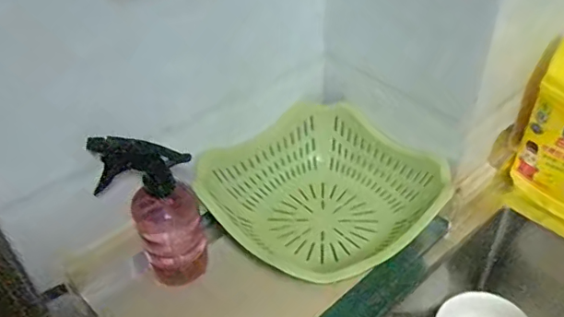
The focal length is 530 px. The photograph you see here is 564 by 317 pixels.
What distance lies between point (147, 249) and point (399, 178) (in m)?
0.319

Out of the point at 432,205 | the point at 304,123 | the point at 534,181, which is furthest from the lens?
the point at 304,123

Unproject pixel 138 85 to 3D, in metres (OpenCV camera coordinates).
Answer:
(-0.150, -0.077, 0.584)

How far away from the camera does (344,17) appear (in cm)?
67.2

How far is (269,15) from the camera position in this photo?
0.612 metres

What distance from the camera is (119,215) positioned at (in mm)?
621

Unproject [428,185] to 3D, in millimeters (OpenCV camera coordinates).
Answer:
(179, 33, 632)

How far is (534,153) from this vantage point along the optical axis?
64.9 cm

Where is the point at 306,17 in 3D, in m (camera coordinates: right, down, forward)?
(0.031, -0.167, 0.649)

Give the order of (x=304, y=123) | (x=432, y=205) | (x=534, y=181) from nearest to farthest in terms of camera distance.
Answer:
(x=432, y=205) < (x=534, y=181) < (x=304, y=123)

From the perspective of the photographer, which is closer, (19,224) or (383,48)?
(19,224)

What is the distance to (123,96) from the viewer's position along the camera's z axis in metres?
0.586

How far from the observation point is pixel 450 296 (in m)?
0.715

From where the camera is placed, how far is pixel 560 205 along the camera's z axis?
0.655 metres

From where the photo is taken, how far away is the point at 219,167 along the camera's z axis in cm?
66.1

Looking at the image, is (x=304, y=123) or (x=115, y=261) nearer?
(x=115, y=261)

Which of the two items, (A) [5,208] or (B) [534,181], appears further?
(B) [534,181]

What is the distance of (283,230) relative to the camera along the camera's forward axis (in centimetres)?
65.5

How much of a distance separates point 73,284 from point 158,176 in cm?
17.6

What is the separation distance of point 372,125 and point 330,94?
0.074 meters

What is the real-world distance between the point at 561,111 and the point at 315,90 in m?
0.310

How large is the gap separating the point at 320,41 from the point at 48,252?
0.407 metres

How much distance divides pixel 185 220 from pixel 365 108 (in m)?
0.290
